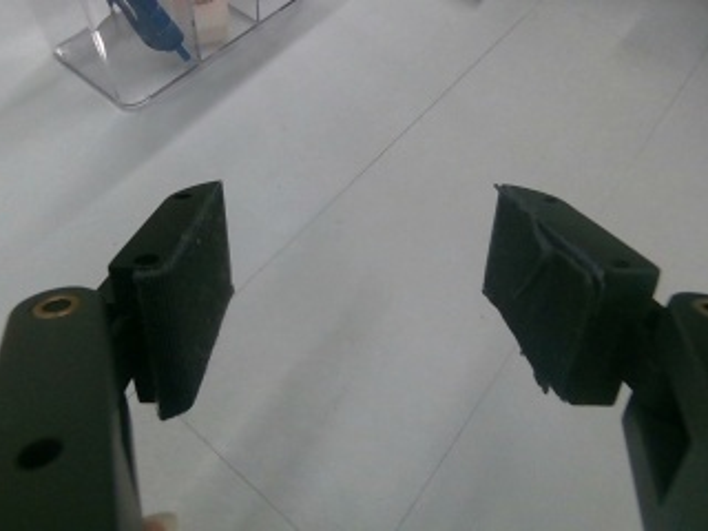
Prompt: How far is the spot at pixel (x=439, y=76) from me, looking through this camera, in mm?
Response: 246 mm

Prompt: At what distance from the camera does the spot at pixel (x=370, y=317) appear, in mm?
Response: 180 mm

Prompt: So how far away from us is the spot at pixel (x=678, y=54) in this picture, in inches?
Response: 11.1 in

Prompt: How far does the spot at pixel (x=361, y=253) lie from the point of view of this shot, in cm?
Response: 19.2 cm

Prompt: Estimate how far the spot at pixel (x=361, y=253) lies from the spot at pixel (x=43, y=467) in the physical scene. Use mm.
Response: 150 mm

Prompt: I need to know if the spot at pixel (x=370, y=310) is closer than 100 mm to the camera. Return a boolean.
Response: False

